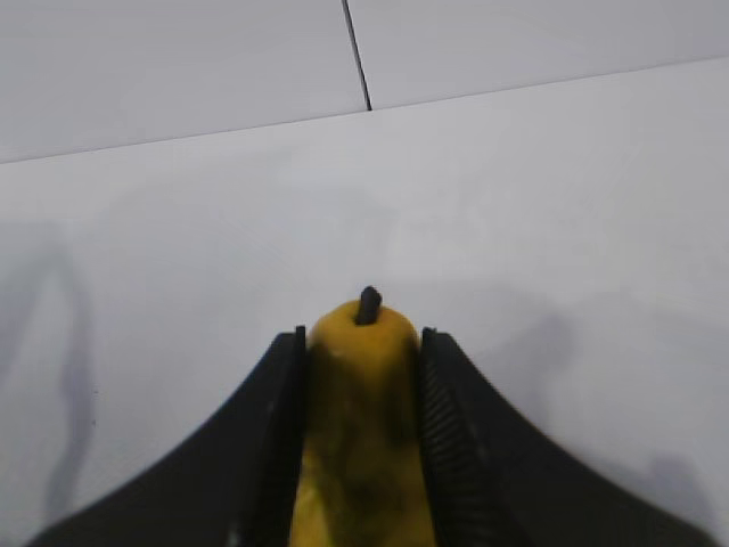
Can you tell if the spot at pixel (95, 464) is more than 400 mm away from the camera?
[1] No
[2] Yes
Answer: [1]
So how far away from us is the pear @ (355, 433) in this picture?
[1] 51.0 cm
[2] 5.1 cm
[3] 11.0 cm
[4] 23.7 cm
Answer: [3]
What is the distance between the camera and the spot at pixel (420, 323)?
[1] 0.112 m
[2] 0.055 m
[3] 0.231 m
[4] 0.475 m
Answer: [3]
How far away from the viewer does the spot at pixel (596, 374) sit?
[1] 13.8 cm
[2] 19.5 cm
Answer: [2]
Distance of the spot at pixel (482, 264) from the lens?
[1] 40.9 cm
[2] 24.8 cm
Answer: [2]
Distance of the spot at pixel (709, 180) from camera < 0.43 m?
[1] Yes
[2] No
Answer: [1]
